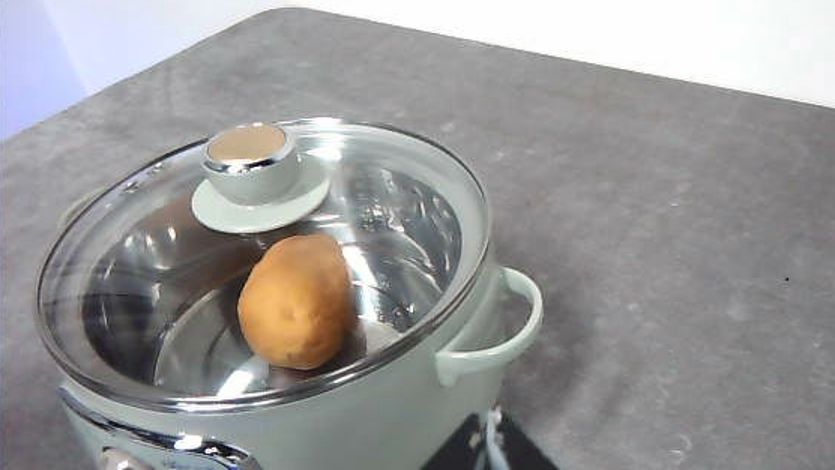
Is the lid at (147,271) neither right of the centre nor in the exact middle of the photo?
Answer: yes
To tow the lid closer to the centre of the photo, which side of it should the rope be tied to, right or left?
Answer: right
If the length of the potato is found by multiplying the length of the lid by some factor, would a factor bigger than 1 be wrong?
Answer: yes
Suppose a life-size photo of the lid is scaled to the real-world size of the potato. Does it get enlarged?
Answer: no
